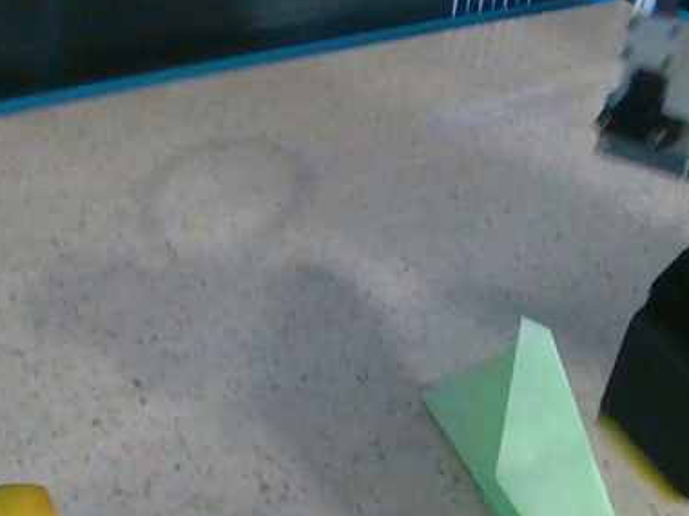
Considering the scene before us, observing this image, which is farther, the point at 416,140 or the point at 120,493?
the point at 416,140

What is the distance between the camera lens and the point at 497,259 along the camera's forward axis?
0.435 meters

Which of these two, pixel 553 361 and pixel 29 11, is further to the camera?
pixel 29 11

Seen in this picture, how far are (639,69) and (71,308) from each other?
0.975 ft

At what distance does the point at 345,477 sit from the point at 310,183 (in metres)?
0.223

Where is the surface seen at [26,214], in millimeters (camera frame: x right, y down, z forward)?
(-189, -26, 434)

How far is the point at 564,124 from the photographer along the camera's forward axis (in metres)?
0.572

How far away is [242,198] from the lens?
0.462m

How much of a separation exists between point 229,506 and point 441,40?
0.508 meters

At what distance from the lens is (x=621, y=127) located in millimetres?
236

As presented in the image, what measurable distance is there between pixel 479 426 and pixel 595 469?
57 millimetres

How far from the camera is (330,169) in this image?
49.5 cm

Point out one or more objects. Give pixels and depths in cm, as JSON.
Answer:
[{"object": "plane", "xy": [553, 507], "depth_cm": 29.2}]

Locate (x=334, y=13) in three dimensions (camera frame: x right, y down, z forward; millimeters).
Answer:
(-9, -228, 665)

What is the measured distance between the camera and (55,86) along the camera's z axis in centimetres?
56.7

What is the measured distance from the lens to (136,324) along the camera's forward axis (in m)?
0.373

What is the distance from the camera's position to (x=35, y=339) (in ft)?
1.187
